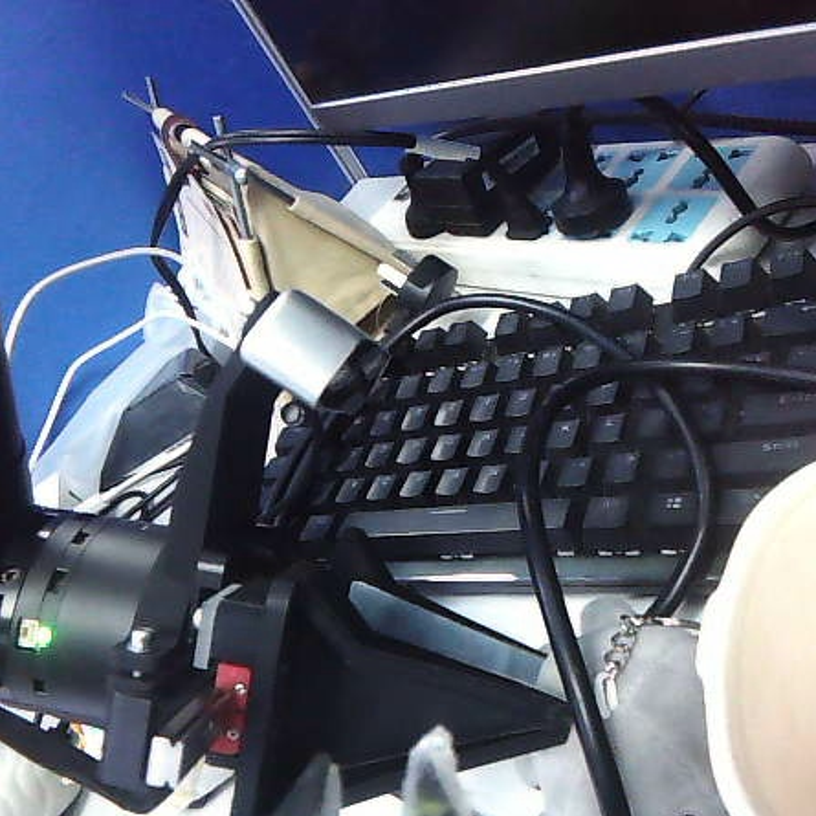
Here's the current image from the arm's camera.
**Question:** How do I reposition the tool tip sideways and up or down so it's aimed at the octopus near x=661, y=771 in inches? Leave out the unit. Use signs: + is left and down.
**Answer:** -2.5, +4.2

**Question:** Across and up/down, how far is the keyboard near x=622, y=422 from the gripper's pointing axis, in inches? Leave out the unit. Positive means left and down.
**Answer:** -2.8, +3.1

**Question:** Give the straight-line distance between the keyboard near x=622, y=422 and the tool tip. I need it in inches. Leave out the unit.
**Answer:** 9.4

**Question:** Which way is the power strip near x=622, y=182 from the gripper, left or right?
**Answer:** right

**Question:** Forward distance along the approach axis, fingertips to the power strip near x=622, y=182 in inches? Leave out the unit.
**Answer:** 14.4

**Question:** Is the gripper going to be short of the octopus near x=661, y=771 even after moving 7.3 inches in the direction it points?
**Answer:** No

